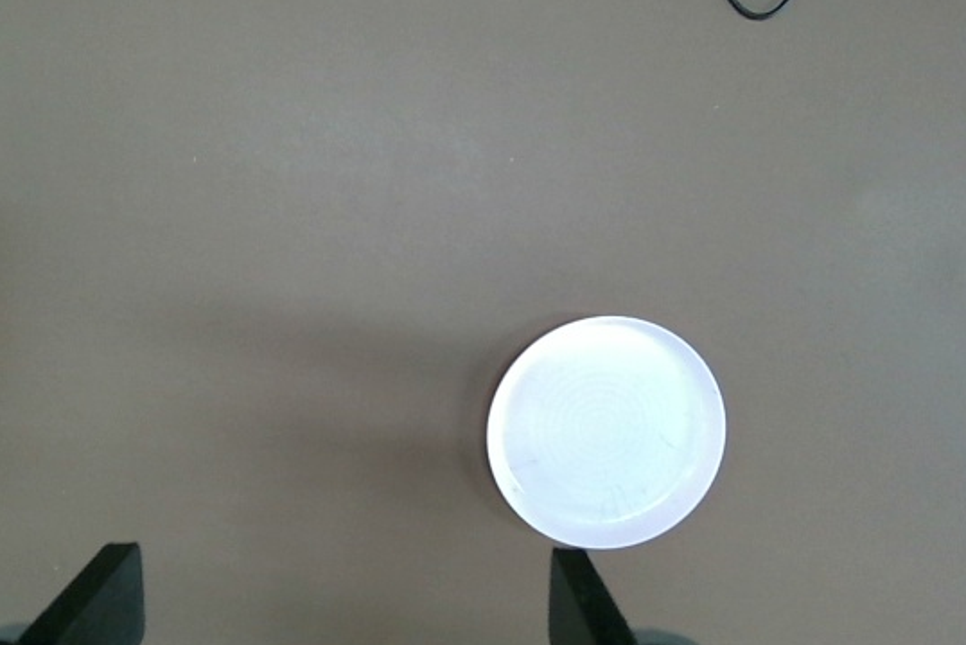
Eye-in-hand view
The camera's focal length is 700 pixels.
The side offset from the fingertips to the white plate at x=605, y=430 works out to 17.8 centimeters to the right.
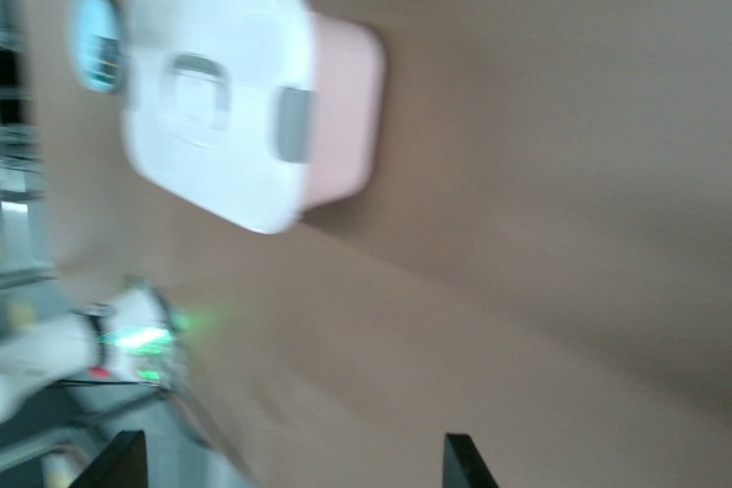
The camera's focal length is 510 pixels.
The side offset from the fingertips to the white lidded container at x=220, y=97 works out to 10.4 centimeters to the left.
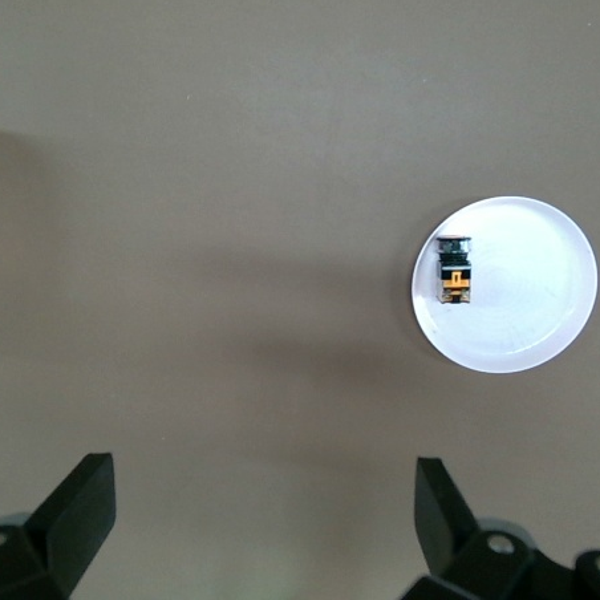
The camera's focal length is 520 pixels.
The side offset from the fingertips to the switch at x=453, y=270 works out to 16.1 centimeters to the right.
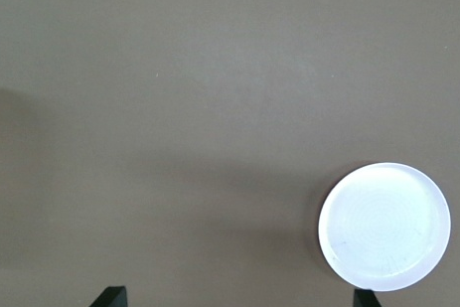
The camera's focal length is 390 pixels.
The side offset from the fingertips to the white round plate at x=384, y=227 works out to 17.9 centimeters to the right.
